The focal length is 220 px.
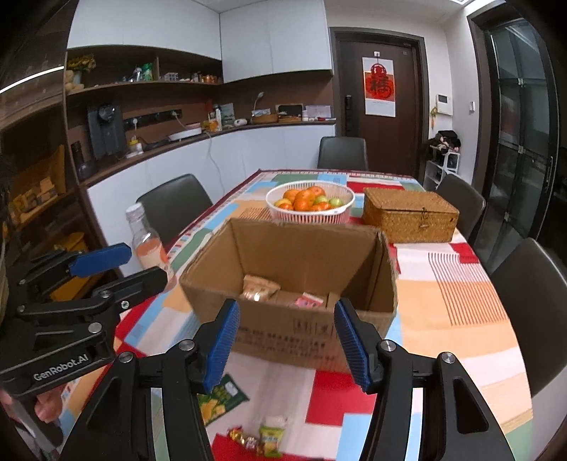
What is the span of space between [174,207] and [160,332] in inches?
26.50

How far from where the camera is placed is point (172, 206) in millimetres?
853

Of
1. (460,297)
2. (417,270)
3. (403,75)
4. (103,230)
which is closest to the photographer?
(460,297)

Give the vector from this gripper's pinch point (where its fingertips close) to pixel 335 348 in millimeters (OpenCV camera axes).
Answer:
(52, 76, 86)

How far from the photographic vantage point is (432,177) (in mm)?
1787

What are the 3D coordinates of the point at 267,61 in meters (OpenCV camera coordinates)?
(-0.172, -1.620, 1.435)

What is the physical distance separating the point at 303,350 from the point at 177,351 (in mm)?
194

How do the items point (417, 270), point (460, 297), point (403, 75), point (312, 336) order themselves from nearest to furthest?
point (312, 336)
point (460, 297)
point (417, 270)
point (403, 75)

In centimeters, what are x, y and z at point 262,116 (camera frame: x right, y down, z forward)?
(-23.8, -123.0, 183.9)

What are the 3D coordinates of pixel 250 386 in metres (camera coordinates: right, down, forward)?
(-0.050, 0.196, 0.254)

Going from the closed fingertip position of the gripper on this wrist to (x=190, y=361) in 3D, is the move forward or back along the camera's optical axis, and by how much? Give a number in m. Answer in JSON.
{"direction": "back", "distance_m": 0.059}

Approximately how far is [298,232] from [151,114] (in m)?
1.73

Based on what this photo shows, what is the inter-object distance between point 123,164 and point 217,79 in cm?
156.4

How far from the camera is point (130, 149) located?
1090mm

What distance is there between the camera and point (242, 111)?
6.577ft

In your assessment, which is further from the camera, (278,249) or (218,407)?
(278,249)

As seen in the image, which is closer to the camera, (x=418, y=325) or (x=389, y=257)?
(x=389, y=257)

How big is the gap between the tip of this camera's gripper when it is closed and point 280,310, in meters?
0.07

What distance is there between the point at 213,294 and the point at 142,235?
262 millimetres

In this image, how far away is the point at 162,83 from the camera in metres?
1.07

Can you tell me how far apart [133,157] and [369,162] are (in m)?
2.24

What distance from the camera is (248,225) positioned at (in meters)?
0.33

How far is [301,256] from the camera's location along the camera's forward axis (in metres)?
0.34

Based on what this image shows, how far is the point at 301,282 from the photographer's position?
14.66 inches

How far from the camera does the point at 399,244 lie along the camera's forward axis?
0.50 m

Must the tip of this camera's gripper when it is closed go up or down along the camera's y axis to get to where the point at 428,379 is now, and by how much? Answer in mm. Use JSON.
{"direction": "down", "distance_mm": 18}

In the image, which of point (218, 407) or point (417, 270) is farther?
point (417, 270)
